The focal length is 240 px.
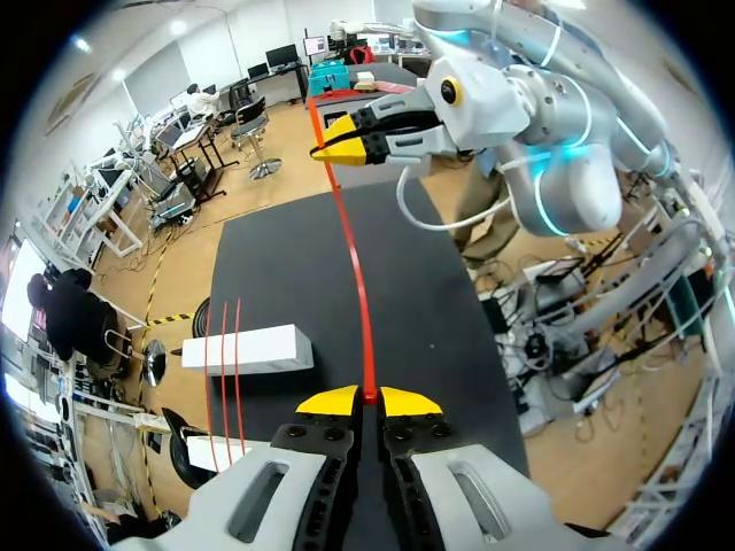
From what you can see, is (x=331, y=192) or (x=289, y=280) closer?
(x=289, y=280)

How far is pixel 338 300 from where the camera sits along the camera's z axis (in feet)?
1.824

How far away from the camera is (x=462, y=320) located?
51.6cm

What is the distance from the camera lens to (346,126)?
0.610 feet

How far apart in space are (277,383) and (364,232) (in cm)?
44.1

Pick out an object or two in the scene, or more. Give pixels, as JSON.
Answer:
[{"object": "red tape", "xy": [364, 315]}]

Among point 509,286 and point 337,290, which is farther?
point 509,286

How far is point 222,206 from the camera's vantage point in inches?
78.18

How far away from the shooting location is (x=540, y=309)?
967 millimetres

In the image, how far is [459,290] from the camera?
1.810 feet

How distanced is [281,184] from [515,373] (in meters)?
2.345

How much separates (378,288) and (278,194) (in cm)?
184.9

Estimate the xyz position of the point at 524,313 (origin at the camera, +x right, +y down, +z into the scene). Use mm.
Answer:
(765, 154, 1055)

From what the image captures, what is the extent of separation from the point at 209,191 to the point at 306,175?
1.180 metres

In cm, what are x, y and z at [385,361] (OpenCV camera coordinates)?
(2.5, 16.0, 48.4)

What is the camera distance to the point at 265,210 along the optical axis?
72.7 centimetres

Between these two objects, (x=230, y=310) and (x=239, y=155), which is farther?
(x=239, y=155)

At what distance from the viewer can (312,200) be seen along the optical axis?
2.386 ft
